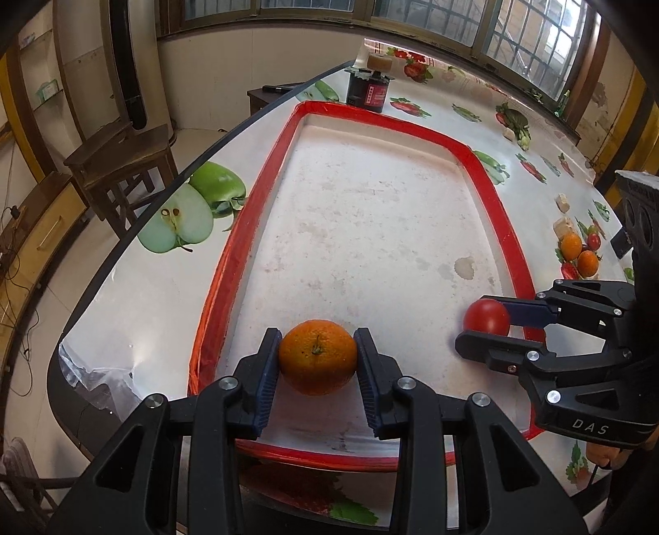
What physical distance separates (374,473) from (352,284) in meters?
0.11

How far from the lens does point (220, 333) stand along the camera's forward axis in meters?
0.11

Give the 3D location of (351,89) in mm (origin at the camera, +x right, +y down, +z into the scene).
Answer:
(50, -255, 291)

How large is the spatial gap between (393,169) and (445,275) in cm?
11.8

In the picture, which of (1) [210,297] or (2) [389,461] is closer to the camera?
(2) [389,461]

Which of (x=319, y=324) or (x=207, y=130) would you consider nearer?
(x=319, y=324)

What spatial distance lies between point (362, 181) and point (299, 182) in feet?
0.18

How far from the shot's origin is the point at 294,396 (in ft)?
0.38

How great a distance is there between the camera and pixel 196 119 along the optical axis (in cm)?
155.5

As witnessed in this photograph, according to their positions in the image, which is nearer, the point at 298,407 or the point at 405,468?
the point at 405,468

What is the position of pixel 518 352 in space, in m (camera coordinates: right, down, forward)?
(0.103, 0.042, 0.094)

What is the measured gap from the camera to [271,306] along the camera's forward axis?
0.458 feet

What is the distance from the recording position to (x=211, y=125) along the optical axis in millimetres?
1587

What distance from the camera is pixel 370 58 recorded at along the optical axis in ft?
0.81

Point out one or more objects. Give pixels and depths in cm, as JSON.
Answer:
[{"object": "orange", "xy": [317, 356], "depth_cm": 9.7}]

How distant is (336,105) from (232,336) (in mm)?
245

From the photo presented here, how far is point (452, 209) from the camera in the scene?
0.21 meters

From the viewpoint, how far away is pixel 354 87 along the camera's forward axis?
0.29 meters
